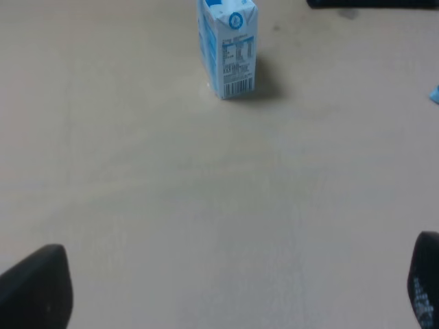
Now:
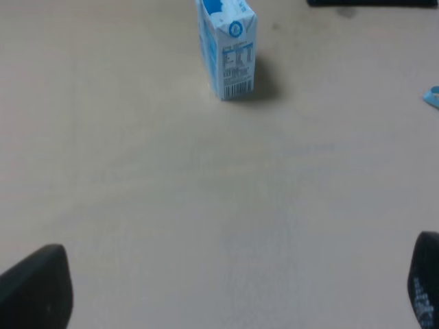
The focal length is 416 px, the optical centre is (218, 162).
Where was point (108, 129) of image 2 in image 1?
[103, 128]
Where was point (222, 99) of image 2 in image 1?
[222, 98]
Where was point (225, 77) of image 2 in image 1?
[225, 74]
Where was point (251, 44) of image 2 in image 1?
[252, 38]
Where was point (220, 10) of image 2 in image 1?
[220, 3]
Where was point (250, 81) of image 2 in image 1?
[250, 79]
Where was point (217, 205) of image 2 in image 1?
[217, 205]
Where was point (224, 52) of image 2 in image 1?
[224, 46]
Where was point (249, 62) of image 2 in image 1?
[249, 57]
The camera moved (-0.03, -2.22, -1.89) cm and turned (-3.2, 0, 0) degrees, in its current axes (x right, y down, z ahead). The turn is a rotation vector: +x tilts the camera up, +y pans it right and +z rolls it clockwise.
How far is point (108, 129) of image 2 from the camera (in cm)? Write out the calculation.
Same point in image 1: (103, 128)
Lens distortion: small
Corrected for the turn = (103, 128) rotated by (3.2, 0, 0) degrees = (102, 104)
Parallax in y = 104 - 129 = -25 px
Pixels from centre = 104 - 162 = -58 px
Depth = (focal length × move down - pixels from centre × move ahead) / parallax = (416 × (-2.22) - (-58) × (-1.89)) / (-25) = (-923.52 - 109.62) / (-25) = -1033.14 / (-25) = 41.3 cm
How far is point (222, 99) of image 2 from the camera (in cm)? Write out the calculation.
Same point in image 1: (222, 98)
Lens distortion: small
Corrected for the turn = (222, 98) rotated by (3.2, 0, 0) degrees = (222, 74)
Parallax in y = 74 - 99 = -25 px
Pixels from centre = 74 - 162 = -88 px
Depth = (focal length × move down - pixels from centre × move ahead) / parallax = (416 × (-2.22) - (-88) × (-1.89)) / (-25) = (-923.52 - 166.32) / (-25) = -1089.84 / (-25) = 43.6 cm
